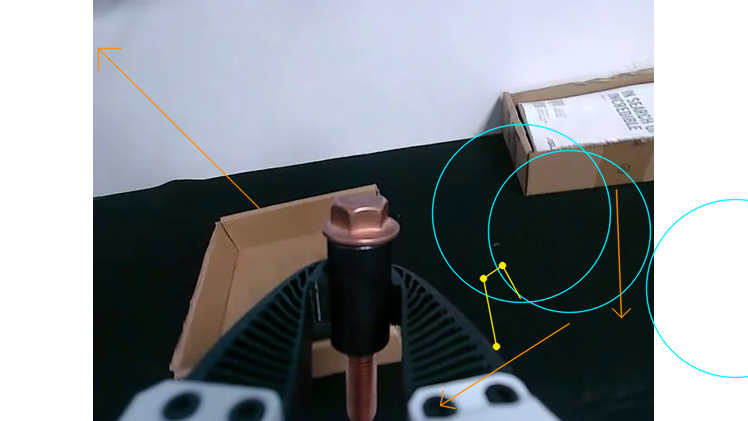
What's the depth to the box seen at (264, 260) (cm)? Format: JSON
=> {"answer_cm": 38.8}
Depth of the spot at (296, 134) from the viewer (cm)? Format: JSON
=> {"answer_cm": 46.0}
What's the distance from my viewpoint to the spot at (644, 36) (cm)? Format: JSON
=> {"answer_cm": 38.7}
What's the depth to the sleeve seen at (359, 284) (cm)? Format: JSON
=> {"answer_cm": 11.5}
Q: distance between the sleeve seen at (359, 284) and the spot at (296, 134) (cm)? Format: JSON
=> {"answer_cm": 36.9}
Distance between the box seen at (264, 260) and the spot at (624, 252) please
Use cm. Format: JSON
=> {"answer_cm": 31.3}
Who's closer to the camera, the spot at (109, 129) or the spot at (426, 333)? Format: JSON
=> {"answer": "spot at (426, 333)"}
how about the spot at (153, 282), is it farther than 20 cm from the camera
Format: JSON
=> {"answer": true}
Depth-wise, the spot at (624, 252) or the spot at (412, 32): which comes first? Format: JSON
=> {"answer": "spot at (624, 252)"}
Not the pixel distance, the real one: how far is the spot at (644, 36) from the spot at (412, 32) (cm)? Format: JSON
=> {"answer_cm": 22.9}
